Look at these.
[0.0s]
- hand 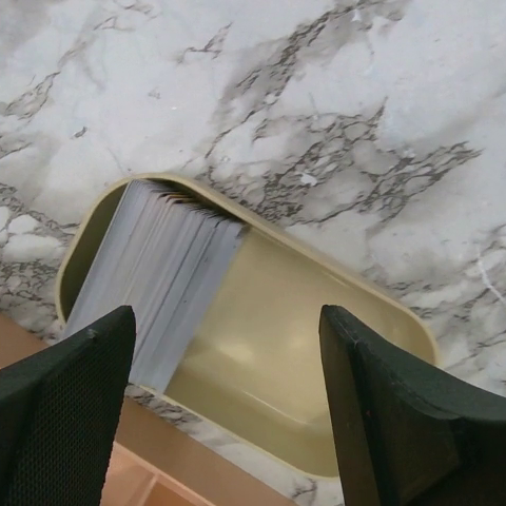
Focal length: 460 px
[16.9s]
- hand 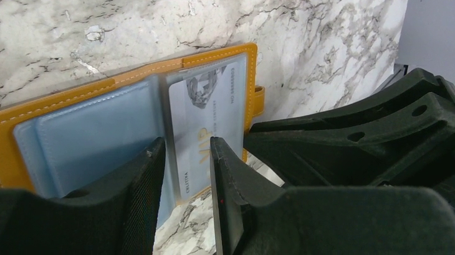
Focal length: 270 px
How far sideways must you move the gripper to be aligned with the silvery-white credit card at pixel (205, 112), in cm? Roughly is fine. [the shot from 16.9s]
Right by 1 centimeter.

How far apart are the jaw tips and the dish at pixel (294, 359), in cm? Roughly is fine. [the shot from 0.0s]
13 centimeters.

